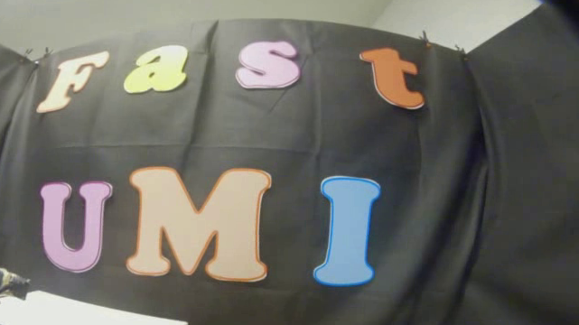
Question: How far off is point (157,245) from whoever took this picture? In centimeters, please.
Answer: 63.4 cm

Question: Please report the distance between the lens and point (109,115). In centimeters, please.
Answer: 77.1 cm

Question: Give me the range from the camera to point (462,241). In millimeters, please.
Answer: 685 mm

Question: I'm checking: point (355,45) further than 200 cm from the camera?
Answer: nope

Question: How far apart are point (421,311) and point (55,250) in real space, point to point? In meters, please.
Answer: 1.083 m

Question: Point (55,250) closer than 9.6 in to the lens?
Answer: nope

